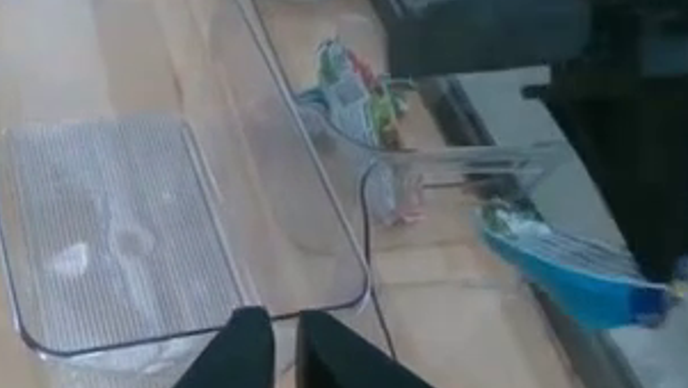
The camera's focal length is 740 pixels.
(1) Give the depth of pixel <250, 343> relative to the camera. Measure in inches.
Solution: 3.5 inches
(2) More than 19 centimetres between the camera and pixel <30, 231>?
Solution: yes
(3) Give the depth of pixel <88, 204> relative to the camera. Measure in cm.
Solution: 44.5 centimetres
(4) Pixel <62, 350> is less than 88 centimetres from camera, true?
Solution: yes
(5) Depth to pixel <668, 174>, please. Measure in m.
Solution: 0.287 metres
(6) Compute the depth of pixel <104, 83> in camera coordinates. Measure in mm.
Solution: 518 millimetres
